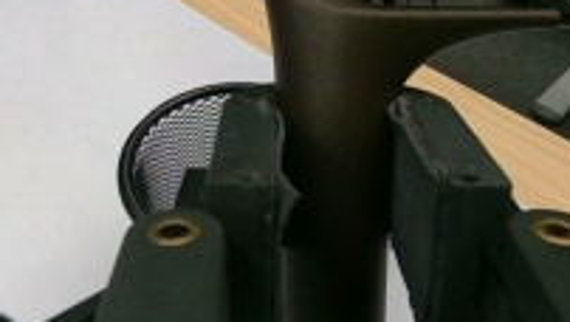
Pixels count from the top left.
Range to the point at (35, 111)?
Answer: About 382 mm.
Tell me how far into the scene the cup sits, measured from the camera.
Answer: It's roughly 257 mm from the lens.
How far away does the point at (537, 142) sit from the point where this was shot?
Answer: Somewhere near 416 mm.
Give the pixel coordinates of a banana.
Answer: I can't spot any banana.
